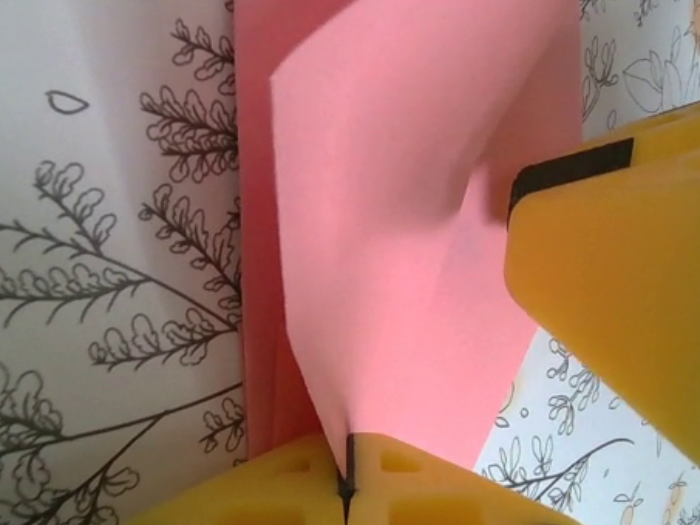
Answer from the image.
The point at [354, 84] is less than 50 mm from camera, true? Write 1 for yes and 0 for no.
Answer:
0
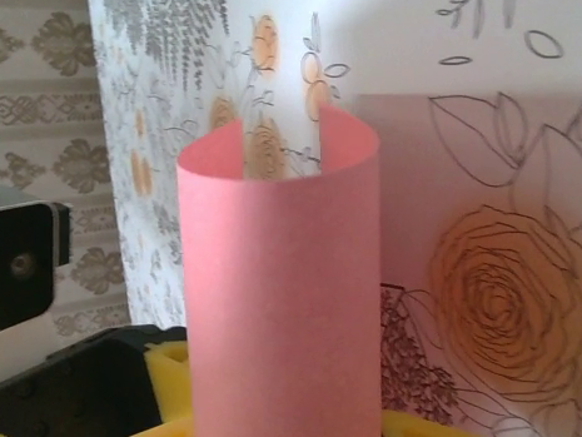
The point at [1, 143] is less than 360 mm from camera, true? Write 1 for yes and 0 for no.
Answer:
0
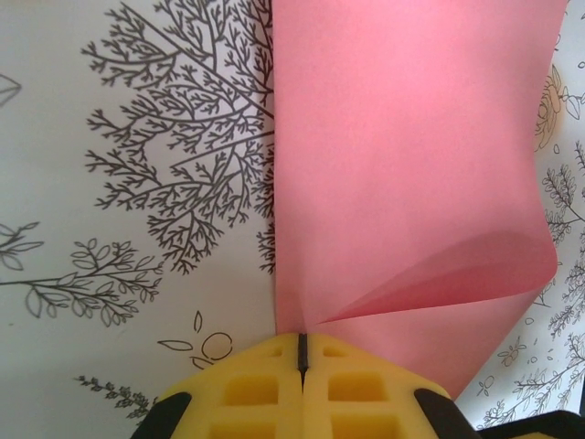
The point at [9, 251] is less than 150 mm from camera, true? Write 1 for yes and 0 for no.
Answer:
1
